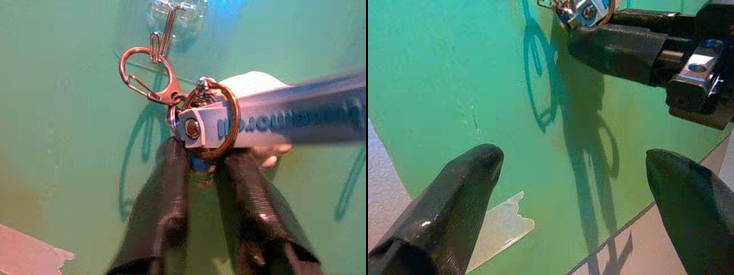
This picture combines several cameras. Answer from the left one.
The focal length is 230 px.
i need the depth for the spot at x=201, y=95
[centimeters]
around 9.4 centimeters

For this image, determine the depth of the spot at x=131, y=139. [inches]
around 4.8 inches

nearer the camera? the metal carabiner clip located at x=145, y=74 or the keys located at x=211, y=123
the keys

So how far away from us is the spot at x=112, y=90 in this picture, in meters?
around 0.118 meters

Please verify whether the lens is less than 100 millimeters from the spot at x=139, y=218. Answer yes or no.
yes

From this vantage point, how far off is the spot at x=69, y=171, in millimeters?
around 132 millimeters

